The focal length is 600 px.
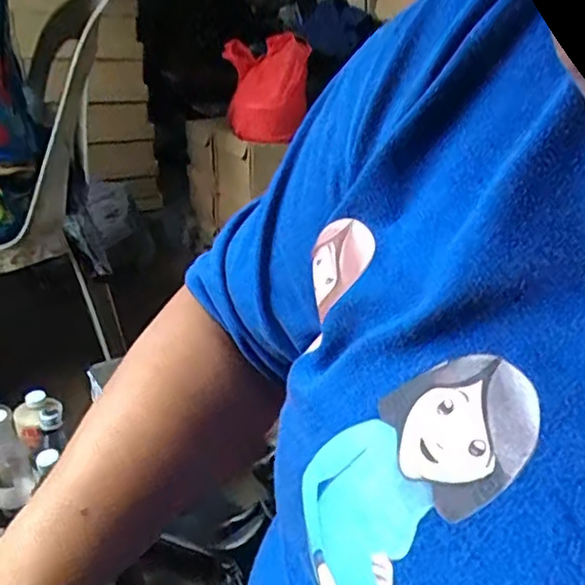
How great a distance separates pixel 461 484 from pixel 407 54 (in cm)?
15.2

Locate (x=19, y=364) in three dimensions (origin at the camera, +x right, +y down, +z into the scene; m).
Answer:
(-0.520, 0.137, 1.143)

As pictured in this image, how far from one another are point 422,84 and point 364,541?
0.495 feet

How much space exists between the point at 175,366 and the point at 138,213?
1.59 m

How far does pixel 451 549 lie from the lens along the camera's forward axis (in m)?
0.15

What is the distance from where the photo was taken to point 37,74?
3.798 ft

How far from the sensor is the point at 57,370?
4.011 feet

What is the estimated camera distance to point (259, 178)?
111.3cm

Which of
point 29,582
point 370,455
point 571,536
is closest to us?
point 571,536

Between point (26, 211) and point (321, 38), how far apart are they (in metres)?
0.60

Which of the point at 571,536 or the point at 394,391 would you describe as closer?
the point at 571,536

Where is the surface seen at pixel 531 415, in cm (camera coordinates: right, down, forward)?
(6.5, 3.3, 16.2)

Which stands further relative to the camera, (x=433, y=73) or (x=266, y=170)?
(x=266, y=170)

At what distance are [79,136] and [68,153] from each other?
0.197ft

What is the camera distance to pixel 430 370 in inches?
7.25

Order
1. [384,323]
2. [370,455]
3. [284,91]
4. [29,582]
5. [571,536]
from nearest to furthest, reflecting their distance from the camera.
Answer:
[571,536] → [370,455] → [384,323] → [29,582] → [284,91]

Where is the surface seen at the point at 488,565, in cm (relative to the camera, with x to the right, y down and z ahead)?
(4.8, 6.7, 14.8)

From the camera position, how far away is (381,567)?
0.16 m

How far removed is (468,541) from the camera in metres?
0.15

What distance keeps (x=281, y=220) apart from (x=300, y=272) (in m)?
0.03

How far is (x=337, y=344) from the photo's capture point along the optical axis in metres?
0.21

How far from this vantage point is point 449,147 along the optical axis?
8.10 inches
